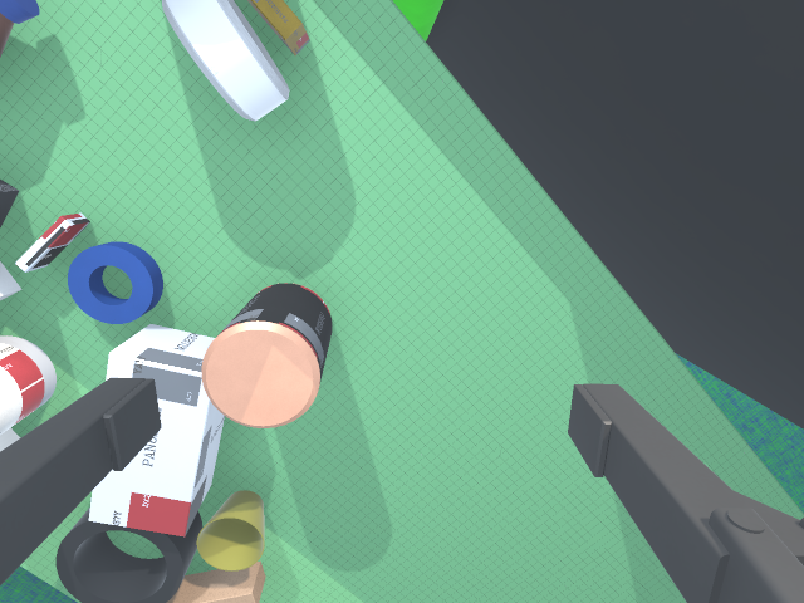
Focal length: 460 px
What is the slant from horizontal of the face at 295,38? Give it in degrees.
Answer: 89
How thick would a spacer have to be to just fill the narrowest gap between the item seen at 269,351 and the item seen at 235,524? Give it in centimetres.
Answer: 12.3
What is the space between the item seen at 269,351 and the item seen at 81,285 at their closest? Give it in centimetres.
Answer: 6.8
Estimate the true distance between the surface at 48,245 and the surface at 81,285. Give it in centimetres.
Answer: 3.6
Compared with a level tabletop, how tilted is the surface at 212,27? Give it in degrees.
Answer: 1
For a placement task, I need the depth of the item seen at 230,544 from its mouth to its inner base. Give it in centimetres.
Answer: 4.3
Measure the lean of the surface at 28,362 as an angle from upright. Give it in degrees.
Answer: 0
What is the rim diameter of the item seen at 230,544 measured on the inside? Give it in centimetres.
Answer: 5.4
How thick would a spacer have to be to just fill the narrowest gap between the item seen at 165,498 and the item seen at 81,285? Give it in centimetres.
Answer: 1.0
